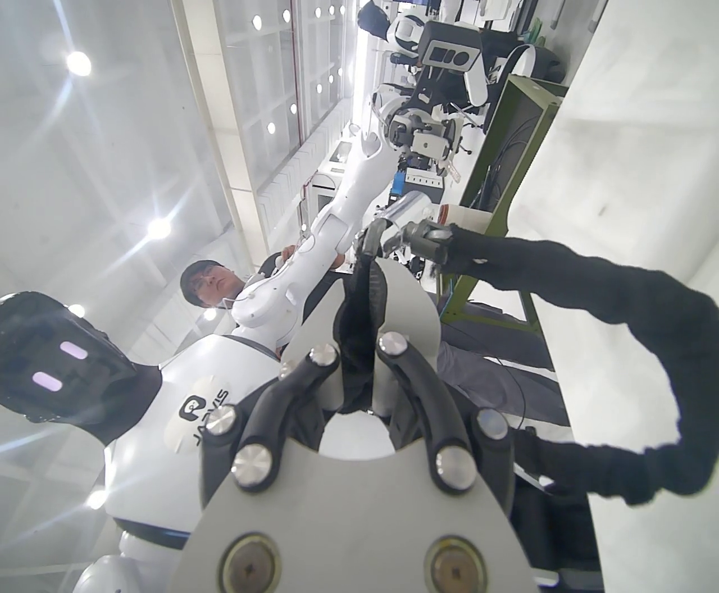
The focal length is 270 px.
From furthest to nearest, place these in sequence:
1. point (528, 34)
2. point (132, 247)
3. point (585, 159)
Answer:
point (132, 247), point (528, 34), point (585, 159)

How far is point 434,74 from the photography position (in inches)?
13.12

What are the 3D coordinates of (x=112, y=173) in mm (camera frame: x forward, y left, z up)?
(3318, 3250, 1468)

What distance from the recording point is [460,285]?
2.774ft

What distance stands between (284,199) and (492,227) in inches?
247.98

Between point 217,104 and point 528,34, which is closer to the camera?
point 528,34

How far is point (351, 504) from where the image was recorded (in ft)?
0.170

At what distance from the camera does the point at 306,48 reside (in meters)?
5.946

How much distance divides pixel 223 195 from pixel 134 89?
2.108 m

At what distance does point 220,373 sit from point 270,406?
382mm

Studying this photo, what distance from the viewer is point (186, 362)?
1.391ft

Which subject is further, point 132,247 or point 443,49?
point 132,247

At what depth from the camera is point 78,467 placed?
3.122 m

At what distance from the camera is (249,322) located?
0.533 meters

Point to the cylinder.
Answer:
(409,208)

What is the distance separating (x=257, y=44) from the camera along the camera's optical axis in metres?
4.747

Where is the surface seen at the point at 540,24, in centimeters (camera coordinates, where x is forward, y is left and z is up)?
(214.3, -157.3, 227.5)

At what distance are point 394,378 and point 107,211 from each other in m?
4.827
